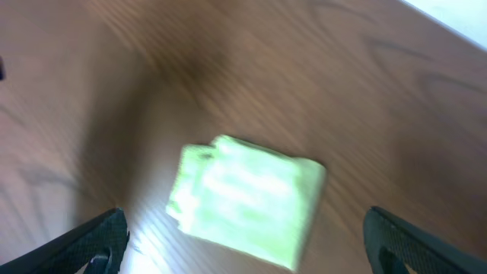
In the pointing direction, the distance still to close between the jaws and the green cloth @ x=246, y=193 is 16.1 centimeters.
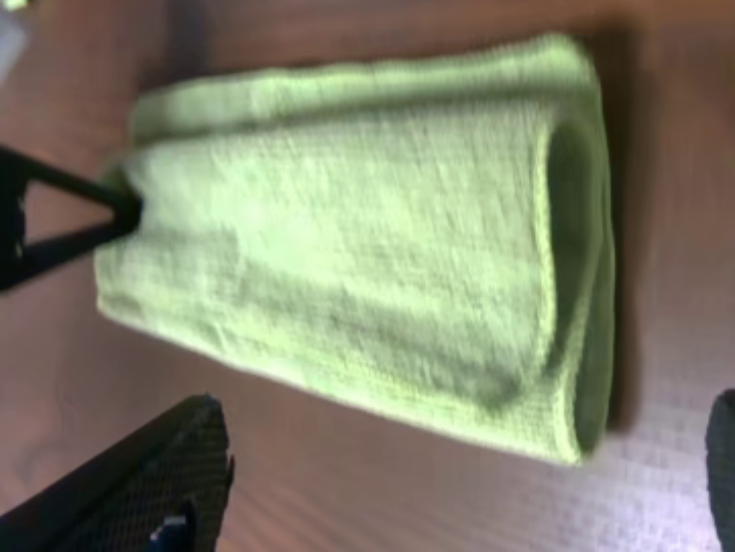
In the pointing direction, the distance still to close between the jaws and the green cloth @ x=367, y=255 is 10.9 centimeters.
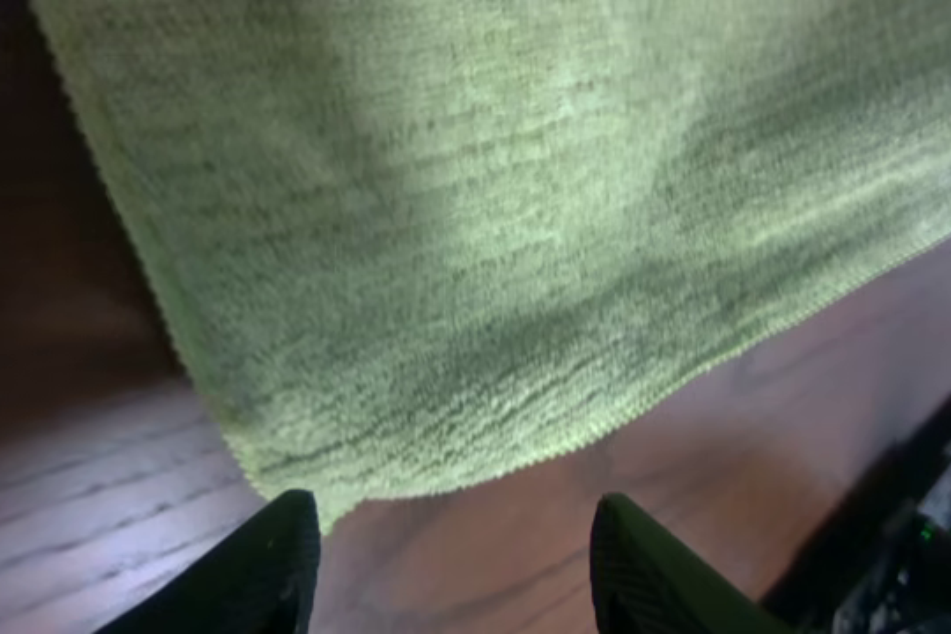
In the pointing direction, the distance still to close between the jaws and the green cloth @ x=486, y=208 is 6.6 centimeters.
